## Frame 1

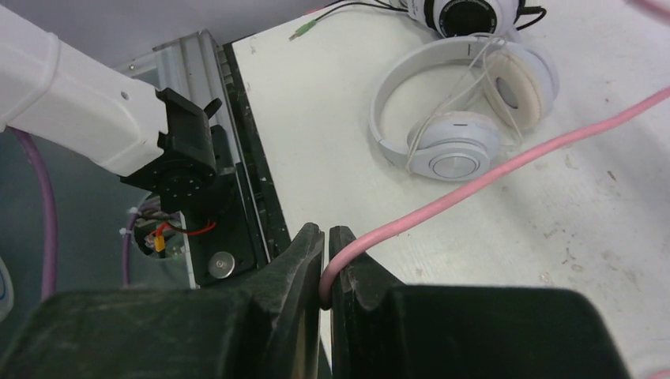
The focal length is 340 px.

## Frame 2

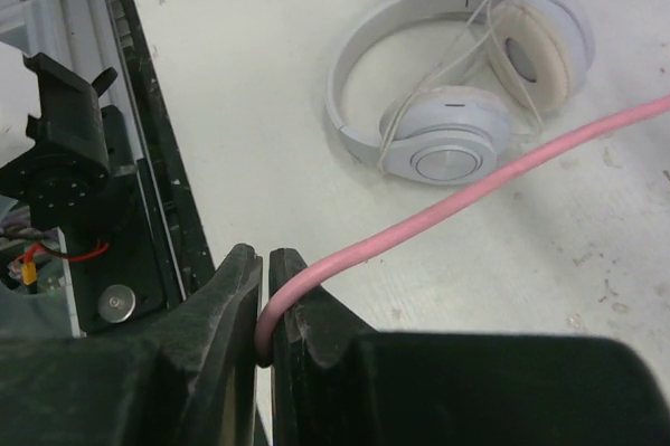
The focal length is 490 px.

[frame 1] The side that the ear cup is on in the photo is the right.
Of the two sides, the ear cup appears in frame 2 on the right.
